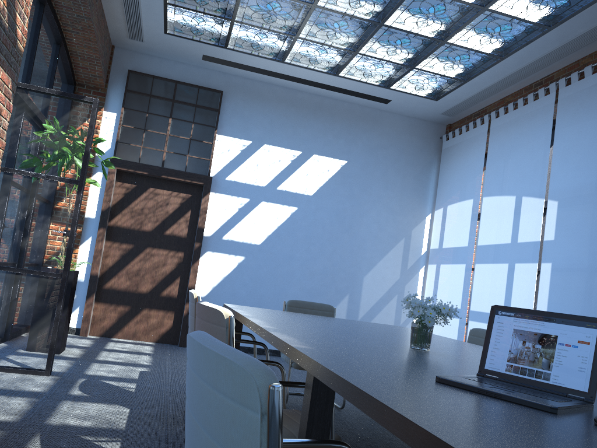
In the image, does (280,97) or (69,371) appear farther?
(280,97)

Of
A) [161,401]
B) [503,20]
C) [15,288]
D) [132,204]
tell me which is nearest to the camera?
[161,401]

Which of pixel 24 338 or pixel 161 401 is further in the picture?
pixel 24 338

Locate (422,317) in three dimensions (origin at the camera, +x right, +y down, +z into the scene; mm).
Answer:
(675, 395, 2801)

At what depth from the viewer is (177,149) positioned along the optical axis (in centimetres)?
733

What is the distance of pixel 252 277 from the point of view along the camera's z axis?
24.8ft

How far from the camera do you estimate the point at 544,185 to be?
583 centimetres

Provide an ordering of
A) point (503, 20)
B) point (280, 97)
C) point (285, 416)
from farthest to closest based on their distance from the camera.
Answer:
point (280, 97), point (503, 20), point (285, 416)

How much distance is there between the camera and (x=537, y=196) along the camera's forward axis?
19.4 ft

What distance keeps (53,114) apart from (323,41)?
3.25 metres

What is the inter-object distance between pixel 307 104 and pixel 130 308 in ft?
13.0

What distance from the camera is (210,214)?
7.45 meters

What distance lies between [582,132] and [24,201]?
18.0 ft

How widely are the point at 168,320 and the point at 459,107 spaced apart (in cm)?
522

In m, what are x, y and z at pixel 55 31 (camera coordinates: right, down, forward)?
(-2.73, -2.40, 5.82)

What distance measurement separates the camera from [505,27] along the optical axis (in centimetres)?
537

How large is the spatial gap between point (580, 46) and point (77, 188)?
5.29 metres

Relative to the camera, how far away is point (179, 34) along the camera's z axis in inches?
260

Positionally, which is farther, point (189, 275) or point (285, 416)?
point (189, 275)

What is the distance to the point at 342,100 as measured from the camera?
26.3ft

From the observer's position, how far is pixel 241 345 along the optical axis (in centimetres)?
747

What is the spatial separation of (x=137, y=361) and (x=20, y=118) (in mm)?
2726

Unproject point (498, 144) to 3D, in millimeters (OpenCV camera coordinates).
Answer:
(2640, -1325, 6830)
